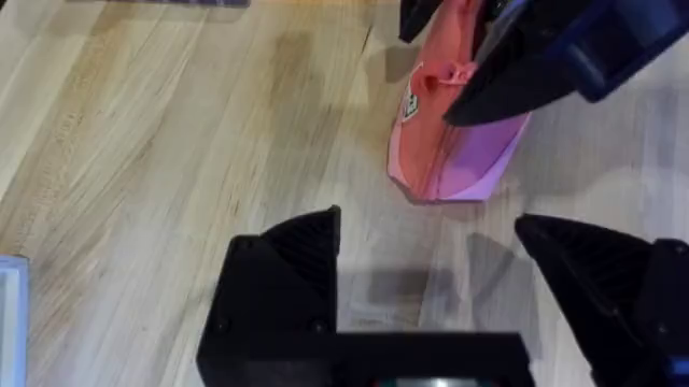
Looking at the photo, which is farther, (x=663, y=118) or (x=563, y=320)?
(x=663, y=118)

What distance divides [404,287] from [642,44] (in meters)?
0.190

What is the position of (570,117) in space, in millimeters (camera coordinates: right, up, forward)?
(179, 63, 307)

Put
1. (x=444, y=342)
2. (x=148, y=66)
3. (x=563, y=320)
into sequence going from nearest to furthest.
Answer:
(x=444, y=342), (x=563, y=320), (x=148, y=66)

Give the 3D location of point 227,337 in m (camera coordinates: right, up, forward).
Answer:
(-0.035, -0.043, 0.122)

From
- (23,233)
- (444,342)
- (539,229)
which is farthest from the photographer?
(23,233)

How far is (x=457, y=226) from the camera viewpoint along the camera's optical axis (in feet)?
0.929

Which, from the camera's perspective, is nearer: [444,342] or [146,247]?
[444,342]

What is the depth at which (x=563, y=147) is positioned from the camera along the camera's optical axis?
0.299 m

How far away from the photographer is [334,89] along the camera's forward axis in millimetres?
317

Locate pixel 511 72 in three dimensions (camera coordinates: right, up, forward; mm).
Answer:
(69, 51, 159)

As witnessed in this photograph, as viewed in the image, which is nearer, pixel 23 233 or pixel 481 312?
pixel 481 312

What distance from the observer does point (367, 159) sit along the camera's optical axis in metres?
0.299

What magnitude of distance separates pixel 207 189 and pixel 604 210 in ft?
0.960

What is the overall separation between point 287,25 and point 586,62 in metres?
0.259

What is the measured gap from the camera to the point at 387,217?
28.5 centimetres

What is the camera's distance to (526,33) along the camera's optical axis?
154 mm

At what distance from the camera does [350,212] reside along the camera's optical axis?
0.942ft

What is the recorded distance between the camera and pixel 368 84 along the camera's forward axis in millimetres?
318

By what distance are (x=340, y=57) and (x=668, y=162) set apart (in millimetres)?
264

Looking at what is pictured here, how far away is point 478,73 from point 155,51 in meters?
0.276

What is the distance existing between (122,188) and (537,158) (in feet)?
1.035

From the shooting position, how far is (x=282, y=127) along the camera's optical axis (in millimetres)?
308
